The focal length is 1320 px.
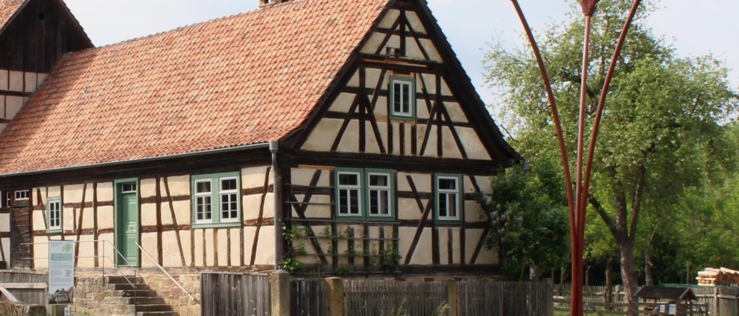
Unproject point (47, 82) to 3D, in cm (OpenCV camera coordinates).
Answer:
(-868, -203, 3515)

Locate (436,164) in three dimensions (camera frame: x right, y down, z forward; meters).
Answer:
(1.39, 0.14, 27.76)

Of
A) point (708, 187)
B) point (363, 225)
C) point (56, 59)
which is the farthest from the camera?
point (708, 187)

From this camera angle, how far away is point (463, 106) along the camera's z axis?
28.5 meters

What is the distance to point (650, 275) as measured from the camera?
6067cm

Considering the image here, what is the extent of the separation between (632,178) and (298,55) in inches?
642

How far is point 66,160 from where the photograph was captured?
2949cm

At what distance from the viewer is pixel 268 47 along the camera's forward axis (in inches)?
1135

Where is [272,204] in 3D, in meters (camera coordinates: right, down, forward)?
(-1.83, 0.87, 24.95)

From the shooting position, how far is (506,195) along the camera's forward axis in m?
28.3

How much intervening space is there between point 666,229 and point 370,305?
3369 centimetres

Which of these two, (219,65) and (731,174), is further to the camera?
(731,174)

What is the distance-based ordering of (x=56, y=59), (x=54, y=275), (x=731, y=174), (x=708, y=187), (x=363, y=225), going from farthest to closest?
(x=708, y=187) → (x=731, y=174) → (x=56, y=59) → (x=363, y=225) → (x=54, y=275)

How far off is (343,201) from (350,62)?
9.04 ft

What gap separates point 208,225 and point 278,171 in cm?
230

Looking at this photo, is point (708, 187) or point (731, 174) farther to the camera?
point (708, 187)

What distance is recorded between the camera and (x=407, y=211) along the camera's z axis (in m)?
27.1

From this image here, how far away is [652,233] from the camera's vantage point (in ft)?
173

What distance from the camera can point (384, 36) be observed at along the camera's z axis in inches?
1063

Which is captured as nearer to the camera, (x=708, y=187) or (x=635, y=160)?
(x=635, y=160)

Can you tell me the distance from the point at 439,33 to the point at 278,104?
3.99 m

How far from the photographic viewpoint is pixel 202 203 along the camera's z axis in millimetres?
26540

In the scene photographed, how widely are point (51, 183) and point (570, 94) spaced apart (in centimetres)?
1690
